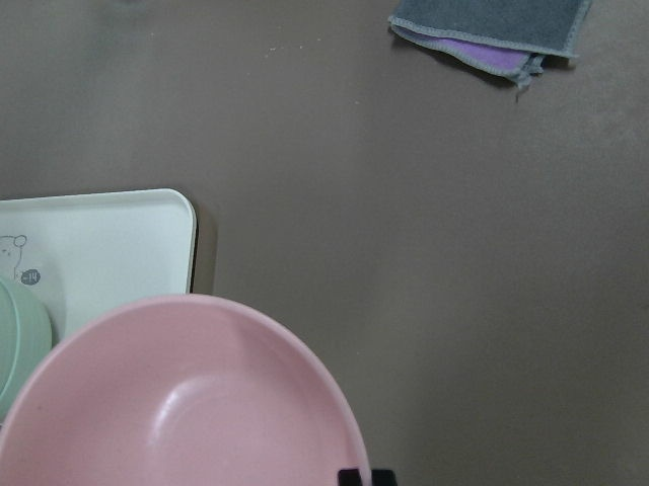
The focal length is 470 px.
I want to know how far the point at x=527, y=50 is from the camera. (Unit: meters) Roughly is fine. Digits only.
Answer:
0.32
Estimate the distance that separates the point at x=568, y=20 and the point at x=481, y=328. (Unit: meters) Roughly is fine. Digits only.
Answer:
0.22
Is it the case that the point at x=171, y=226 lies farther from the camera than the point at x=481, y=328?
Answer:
yes
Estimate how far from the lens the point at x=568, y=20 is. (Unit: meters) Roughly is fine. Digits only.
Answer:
0.32
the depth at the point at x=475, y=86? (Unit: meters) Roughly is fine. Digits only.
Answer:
0.34
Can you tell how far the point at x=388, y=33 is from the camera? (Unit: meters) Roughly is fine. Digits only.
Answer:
0.38
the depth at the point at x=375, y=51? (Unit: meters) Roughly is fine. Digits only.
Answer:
0.38
